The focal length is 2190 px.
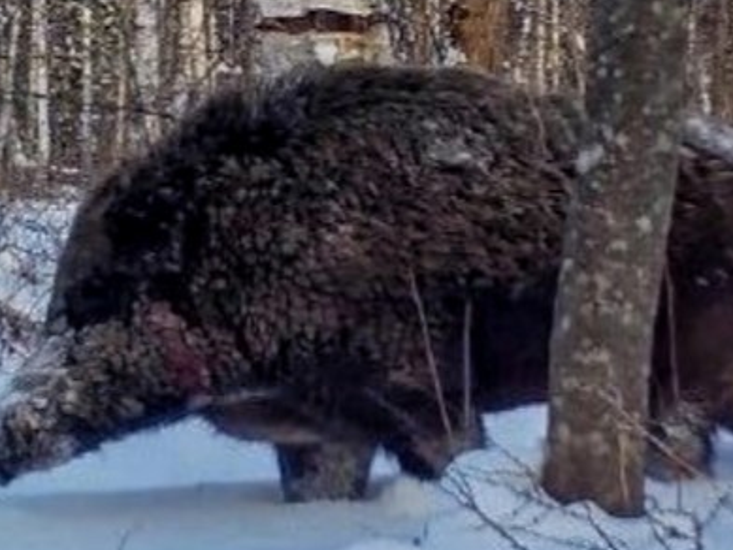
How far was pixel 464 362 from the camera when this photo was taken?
486 cm

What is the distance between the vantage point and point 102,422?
16.5 feet

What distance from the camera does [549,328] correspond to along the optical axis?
4921mm

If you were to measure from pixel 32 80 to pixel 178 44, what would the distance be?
10.1m

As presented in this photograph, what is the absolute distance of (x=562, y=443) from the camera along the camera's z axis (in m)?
3.89

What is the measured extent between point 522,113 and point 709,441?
0.91 m

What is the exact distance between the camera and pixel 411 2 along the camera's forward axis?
11181 millimetres

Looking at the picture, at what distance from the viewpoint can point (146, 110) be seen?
29.2ft

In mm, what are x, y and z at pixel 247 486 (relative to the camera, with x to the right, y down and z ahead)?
(-290, 519, 5386)

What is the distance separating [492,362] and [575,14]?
893 cm

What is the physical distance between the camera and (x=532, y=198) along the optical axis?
16.2 feet

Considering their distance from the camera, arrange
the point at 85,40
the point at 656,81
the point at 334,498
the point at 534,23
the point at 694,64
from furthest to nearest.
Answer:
the point at 85,40 → the point at 534,23 → the point at 694,64 → the point at 334,498 → the point at 656,81

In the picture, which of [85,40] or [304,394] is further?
[85,40]

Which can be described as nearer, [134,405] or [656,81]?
[656,81]

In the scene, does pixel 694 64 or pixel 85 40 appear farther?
pixel 85 40

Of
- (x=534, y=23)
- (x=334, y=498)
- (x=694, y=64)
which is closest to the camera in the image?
(x=334, y=498)

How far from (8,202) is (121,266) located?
23.8ft

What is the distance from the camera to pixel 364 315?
490 centimetres

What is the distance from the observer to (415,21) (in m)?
10.8

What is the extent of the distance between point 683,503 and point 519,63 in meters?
16.2

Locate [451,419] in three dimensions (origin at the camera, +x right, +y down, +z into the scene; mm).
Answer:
(193, 327, 4981)

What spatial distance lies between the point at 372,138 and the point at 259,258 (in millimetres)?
393

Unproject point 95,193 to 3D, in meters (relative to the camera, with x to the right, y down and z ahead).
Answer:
(-0.66, -0.20, 5.32)
